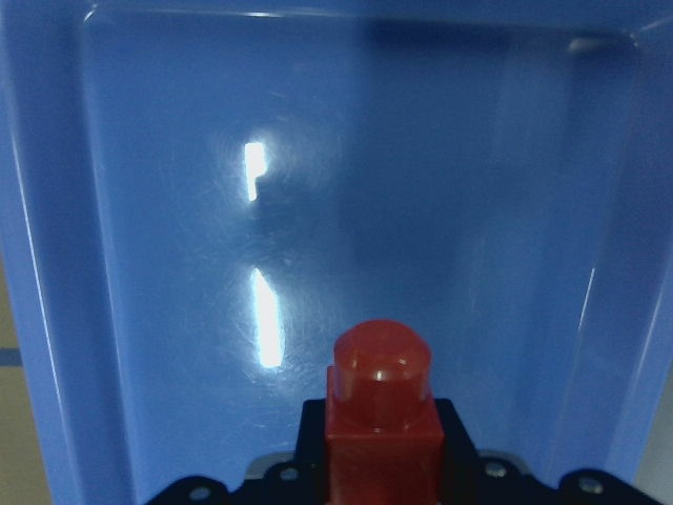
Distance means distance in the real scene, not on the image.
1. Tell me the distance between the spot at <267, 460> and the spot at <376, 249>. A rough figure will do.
About 11 cm.
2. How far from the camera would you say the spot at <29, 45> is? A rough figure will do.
About 16 cm.
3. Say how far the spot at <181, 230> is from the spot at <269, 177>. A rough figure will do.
About 4 cm.
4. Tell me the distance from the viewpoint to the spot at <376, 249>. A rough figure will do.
About 21 cm.
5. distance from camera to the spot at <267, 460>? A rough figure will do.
About 12 cm.
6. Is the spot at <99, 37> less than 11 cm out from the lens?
No.
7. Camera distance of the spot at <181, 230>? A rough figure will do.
About 21 cm.
